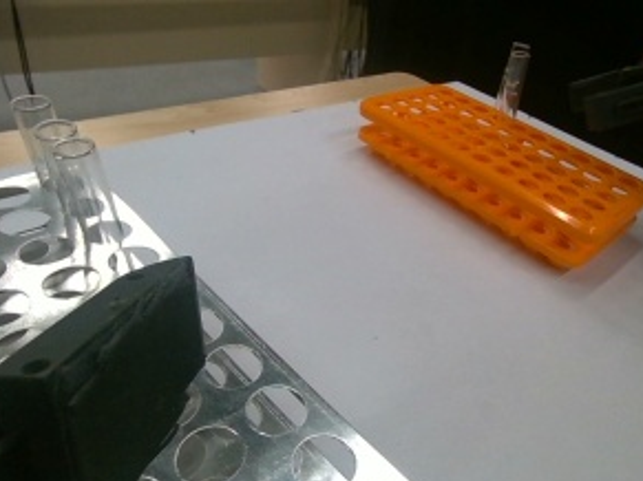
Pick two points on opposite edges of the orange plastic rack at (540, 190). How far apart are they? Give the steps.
True size: about 24.4 cm
Opposite edges: (361, 104), (620, 233)
Size in the image = sqrt((620 - 361)^2 + (233 - 104)^2) = 289 px
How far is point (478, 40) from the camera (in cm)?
133.4
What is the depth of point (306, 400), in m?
0.157
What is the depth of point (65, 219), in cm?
20.5
